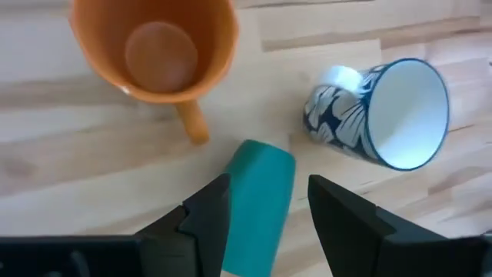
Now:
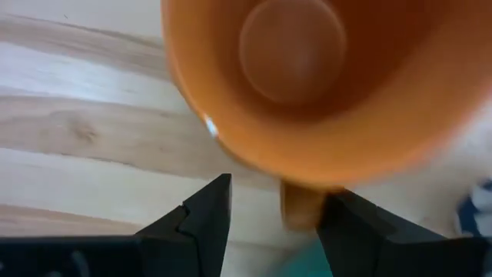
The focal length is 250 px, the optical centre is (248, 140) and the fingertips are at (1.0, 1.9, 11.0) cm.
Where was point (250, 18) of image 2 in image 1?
[129, 45]
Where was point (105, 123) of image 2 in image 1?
[39, 154]
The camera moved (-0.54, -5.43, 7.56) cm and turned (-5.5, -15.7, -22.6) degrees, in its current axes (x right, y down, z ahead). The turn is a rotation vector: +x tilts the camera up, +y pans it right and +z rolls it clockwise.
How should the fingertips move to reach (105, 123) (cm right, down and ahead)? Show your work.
In image 1: (39, 154)
Lens distortion: small
Without the rotation = (39, 154) rotated by (5.5, 15.7, 22.6) degrees = (146, 73)
Parallax in y = 73 − 123 = -50 px
Pixels from centre = 73 − 140 = -67 px
Depth = (focal length × move down − pixels from centre × move ahead) / parallax = (250 × (-5.43) − (-67) × 7.56) / (-50) = (-1357.5 − (-506.52)) / (-50) = -850.98 / (-50) = 17.0 cm
Right of the camera = (x − centre x) × depth / focal length = (105 − 248) × 17.0 / 250 = -9.7 cm
Down from the camera = (y − centre y) × depth / focal length = (123 − 140) × 17.0 / 250 = -1.2 cm
From the fingertips = (right, down, depth) − fingertips = (-9.7, -1.2, 17.0) − (1.0, 1.9, 11.0) = (-10.7, -3.1, 6.0) cm
Would closing now pinch that exact spot? no
